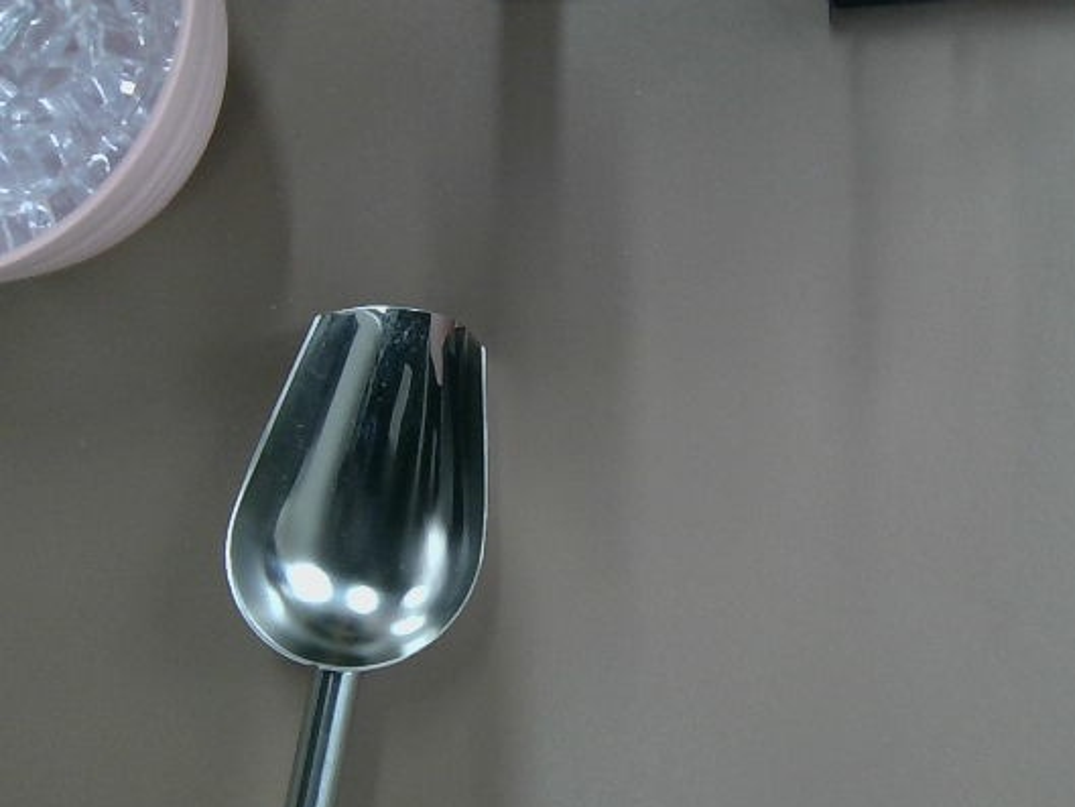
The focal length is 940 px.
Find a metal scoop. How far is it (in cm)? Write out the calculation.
Location: (354, 543)
Edge pixels: (226, 564), (428, 644)
Apparent size = sqrt((428 - 226)^2 + (644 - 564)^2) = 217 px
Actual size ≈ 8.2 cm
Depth = focal length * actual size / apparent size = 940 * 8.2 / 217 = 35.5 cm
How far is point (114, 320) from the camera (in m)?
0.396
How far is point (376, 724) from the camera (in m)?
0.403
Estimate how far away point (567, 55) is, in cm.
39.3
